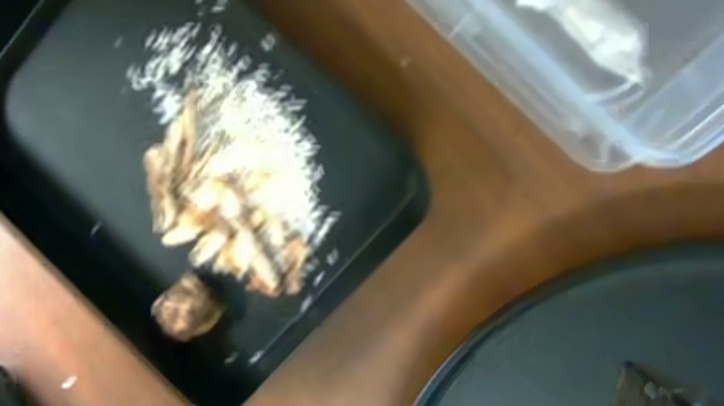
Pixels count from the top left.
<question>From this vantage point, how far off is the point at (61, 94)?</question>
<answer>14 in</answer>
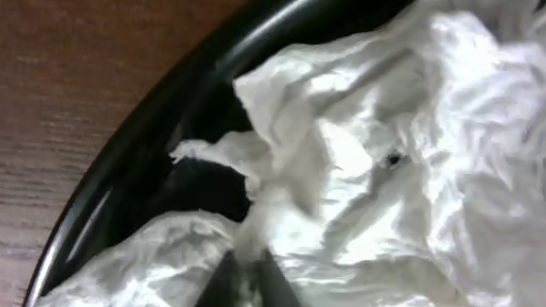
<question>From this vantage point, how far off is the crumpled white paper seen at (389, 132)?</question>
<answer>4 in</answer>
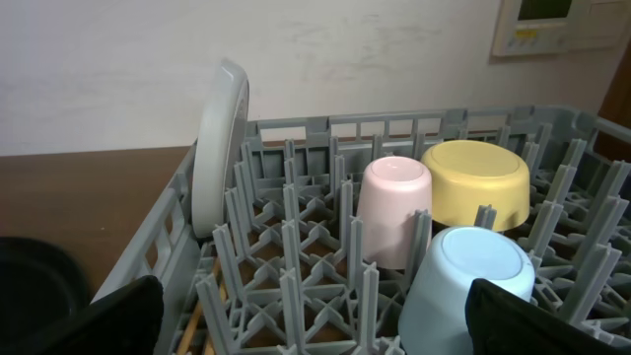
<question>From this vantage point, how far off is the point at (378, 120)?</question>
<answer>17 in</answer>
